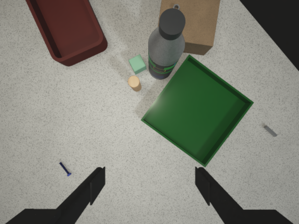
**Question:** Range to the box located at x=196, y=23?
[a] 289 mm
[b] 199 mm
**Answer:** [a]

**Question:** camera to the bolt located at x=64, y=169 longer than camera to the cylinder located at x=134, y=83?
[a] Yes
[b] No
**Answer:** [a]

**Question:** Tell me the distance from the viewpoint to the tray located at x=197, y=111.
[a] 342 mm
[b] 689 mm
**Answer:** [a]

